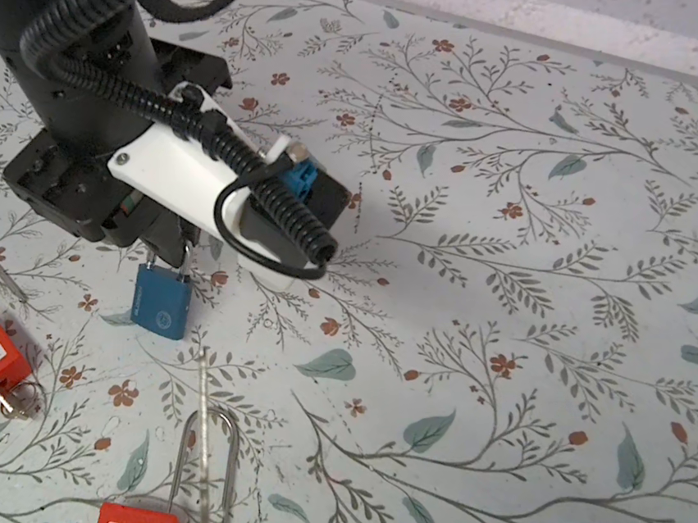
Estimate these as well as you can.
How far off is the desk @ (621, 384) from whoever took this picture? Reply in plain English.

Its depth is about 34.7 cm.

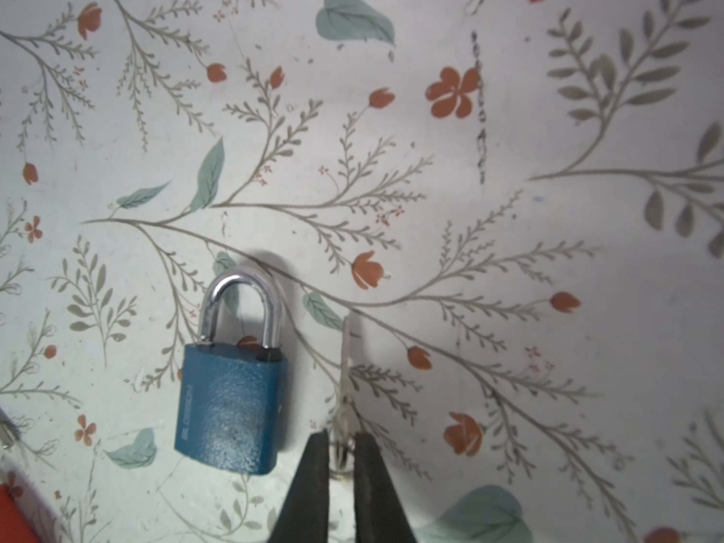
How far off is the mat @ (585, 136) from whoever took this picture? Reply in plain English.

Its depth is about 9.8 cm.

